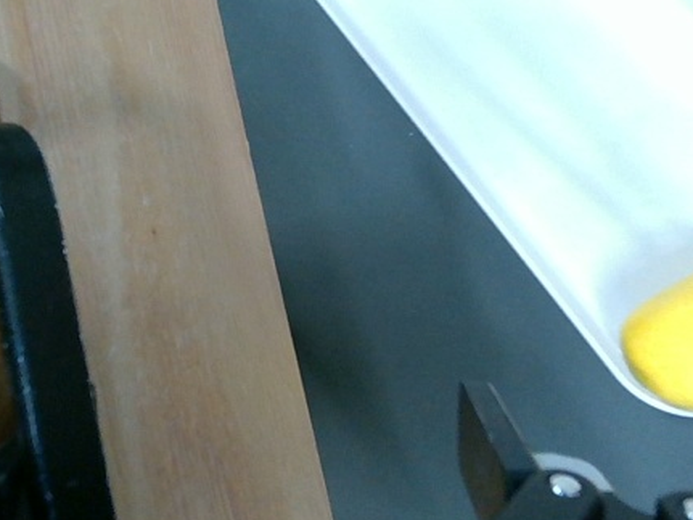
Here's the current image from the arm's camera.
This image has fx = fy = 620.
Left or right: where is the black bar handle @ (29,327) relative to the jaws?
Options: right | left
-> left
Going by the picture from the wrist, should the gripper shift up or shift down to point at the black bar handle @ (29,327)?
Options: up | down
-> up
